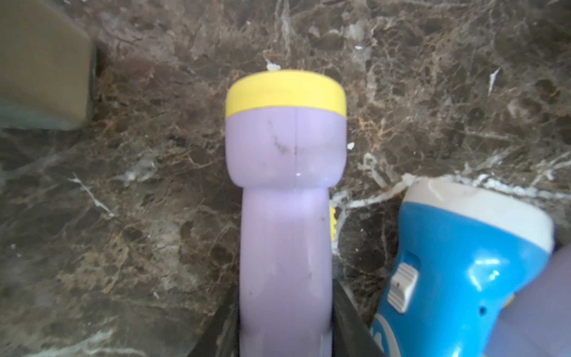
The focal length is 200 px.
range to point (345, 47) = 0.110 m.
estimated depth of the sixth flashlight at (285, 148) = 0.067 m.
depth at point (304, 246) = 0.070 m.
the sixth flashlight at (285, 148) to point (345, 47) dist = 0.080 m.
point (233, 132) depth estimate = 0.072 m.
range to point (292, 21) = 0.107 m.
point (80, 196) vs point (452, 326) farther = Point (80, 196).
